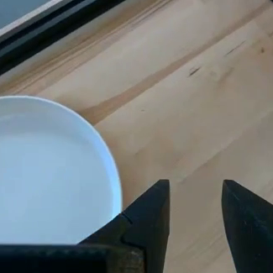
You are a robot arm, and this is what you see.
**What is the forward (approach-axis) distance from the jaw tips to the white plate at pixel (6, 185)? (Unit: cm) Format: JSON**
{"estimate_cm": 10.9}

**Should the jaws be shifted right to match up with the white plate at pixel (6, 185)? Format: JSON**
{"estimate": false}

